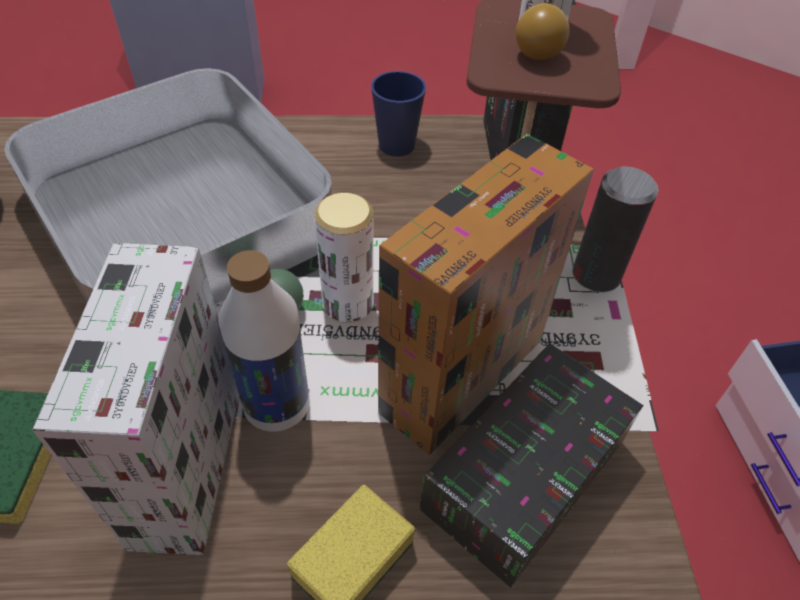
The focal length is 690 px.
For this image, is the camera closer to the ball at (542, 31) or not, when compared with the can at (614, 228)? (yes/no)

Yes

From the camera's viewpoint, is the bin at (171, 177) closer in than the box at (527, 461)? (yes/no)

No

how far away is the spot at (233, 399) from the camera in this shot
Give it in inches.

24.5in

